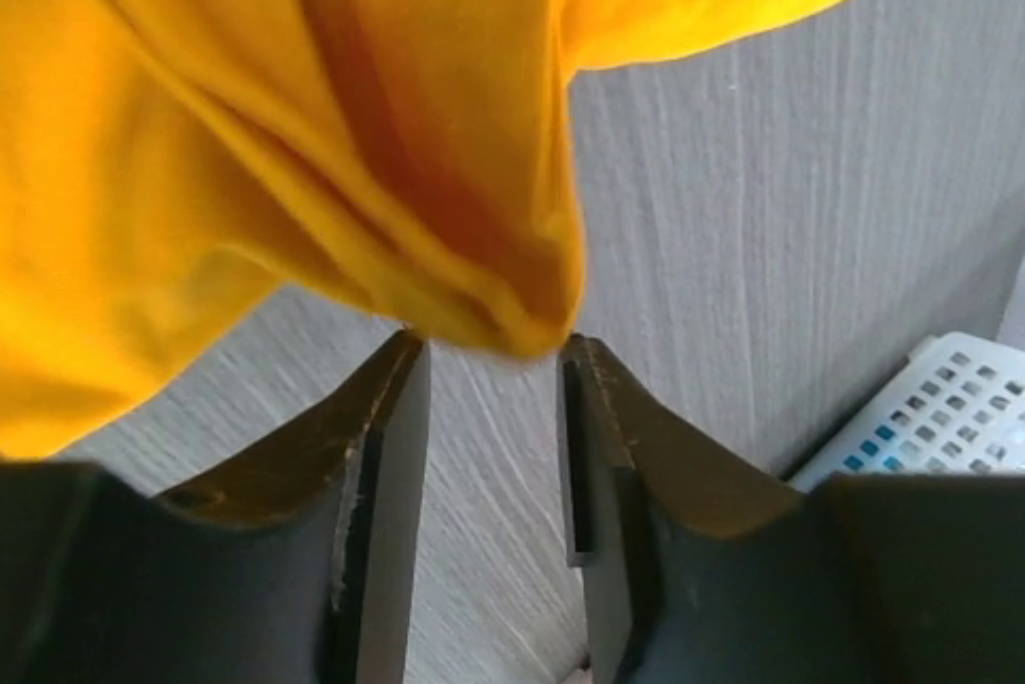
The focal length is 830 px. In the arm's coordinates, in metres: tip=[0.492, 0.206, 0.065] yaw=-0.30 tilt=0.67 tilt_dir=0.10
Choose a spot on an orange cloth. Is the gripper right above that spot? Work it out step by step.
Orange cloth: at (202, 24)
Spot straight below the gripper: (494, 352)
Offset right in the image ≈ -0.031 m
Offset up in the image ≈ 0.060 m
Image right, in the arm's axes = (cos(yaw), sin(yaw)) = (cos(-0.30), sin(-0.30)) = (0.955, -0.296)
Image up, in the arm's axes = (-sin(yaw), cos(yaw)) = (0.296, 0.955)
Move = offset right * image right + offset up * image up = -0.031 * (0.955, -0.296) + 0.060 * (0.296, 0.955) = (-0.012, 0.066) m
Target = tip + move = (0.492, 0.206) + (-0.012, 0.066) = (0.480, 0.272) m
Length of the move = sqrt((-0.012)^2 + 0.066^2) = 0.067 m
Lined up (within 0.02 m)? 0.067 >= 0.02, so no
